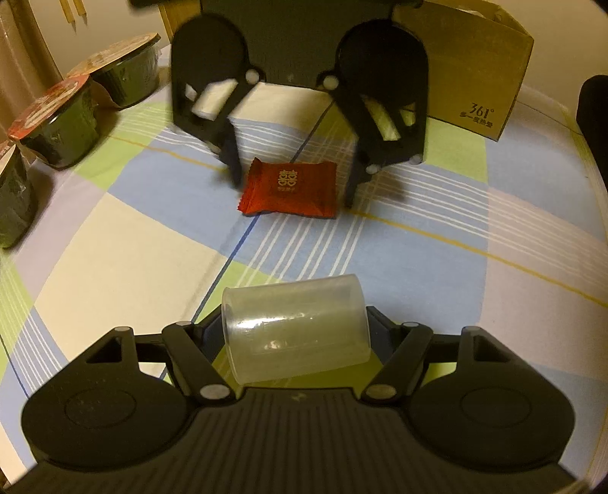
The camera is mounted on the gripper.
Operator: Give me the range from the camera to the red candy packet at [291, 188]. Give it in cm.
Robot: 20.7cm.
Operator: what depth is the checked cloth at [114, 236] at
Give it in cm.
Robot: 20.5cm.
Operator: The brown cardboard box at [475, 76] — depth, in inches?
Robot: 7.3in.
